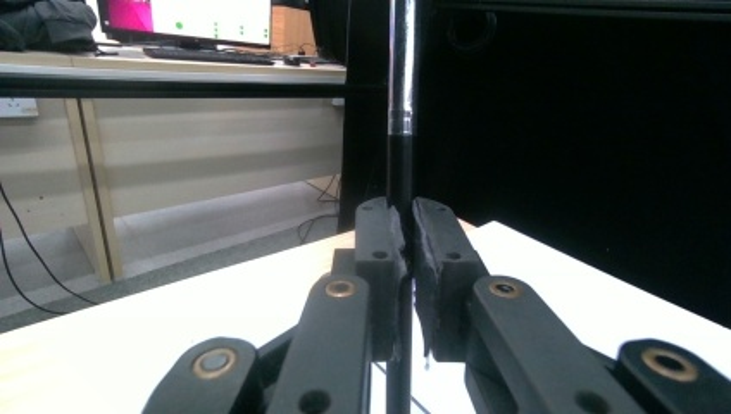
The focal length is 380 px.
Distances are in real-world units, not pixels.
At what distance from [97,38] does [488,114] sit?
54.98 inches

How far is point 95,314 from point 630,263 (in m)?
1.107

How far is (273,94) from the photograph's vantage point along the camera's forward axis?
3.341 feet

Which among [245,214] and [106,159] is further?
[245,214]

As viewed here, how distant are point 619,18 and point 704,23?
0.512ft

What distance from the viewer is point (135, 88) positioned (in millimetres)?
811

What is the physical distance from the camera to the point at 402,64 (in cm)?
9.6

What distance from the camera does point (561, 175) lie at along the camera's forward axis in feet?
3.375

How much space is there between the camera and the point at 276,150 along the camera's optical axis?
159.5 cm

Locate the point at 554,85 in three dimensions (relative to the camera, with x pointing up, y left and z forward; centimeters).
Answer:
(32.9, -50.8, 100.4)

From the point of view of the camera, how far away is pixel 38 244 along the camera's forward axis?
1316 millimetres

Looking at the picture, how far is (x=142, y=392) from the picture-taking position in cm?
22.4

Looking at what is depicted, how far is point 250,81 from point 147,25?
2.476 feet

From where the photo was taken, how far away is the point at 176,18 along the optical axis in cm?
143.2

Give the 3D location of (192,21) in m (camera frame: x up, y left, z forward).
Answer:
(0.735, 0.687, 1.469)

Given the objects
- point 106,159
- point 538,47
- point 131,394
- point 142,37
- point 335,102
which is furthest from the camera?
point 335,102

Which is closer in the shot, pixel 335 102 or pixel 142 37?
pixel 142 37
